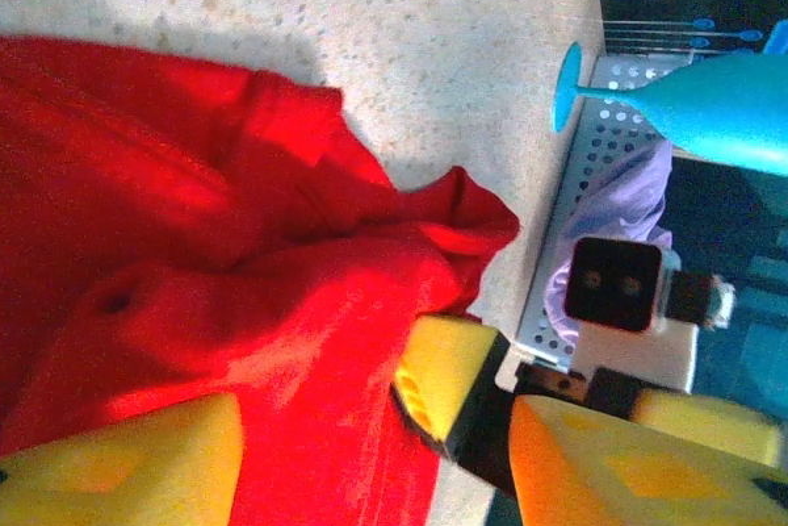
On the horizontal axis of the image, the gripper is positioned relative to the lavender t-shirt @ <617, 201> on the left.
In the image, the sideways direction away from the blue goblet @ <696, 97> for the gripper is left.
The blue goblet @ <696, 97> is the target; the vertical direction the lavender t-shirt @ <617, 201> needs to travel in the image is up.
